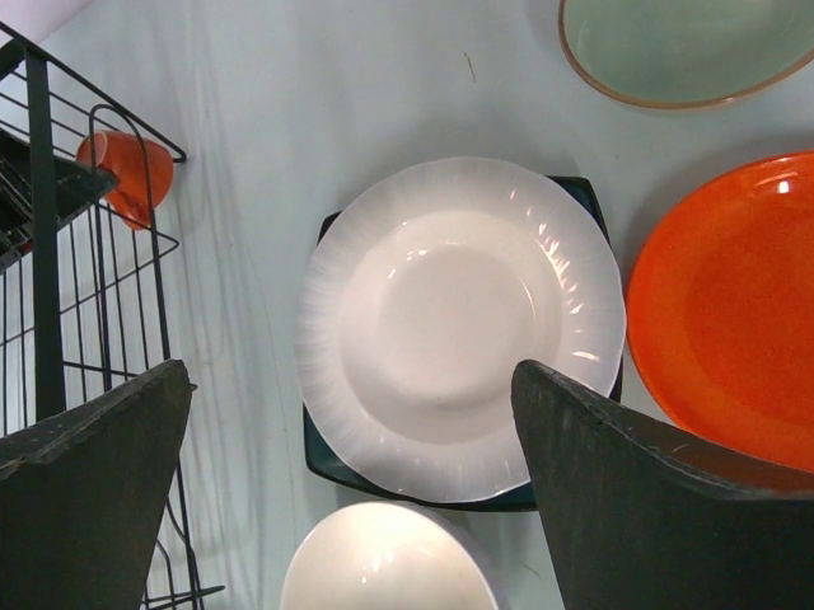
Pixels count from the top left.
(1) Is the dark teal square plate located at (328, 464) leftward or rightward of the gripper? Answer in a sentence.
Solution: Horizontally, the dark teal square plate located at (328, 464) is offset from the gripper to the left.
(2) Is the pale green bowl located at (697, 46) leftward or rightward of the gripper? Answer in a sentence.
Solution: Horizontally, the pale green bowl located at (697, 46) is offset from the gripper to the right.
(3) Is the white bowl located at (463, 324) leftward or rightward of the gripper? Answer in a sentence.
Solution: Horizontally, the white bowl located at (463, 324) is offset from the gripper to the right.
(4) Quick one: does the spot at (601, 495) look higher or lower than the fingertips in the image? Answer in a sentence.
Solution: The spot at (601, 495) is lower in the image.
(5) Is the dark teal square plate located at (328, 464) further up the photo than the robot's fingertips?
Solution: No.
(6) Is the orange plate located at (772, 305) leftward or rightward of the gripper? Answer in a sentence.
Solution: Horizontally, the orange plate located at (772, 305) is offset from the gripper to the right.
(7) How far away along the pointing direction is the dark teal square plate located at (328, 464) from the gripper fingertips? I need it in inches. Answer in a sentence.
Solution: Measured along the approach axis, the fingertips are short of the dark teal square plate located at (328, 464) by 2 inches.
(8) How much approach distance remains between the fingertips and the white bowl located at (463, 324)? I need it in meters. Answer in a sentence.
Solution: The remaining forward travel before the fingers are even with the white bowl located at (463, 324) is 0.11 meters.
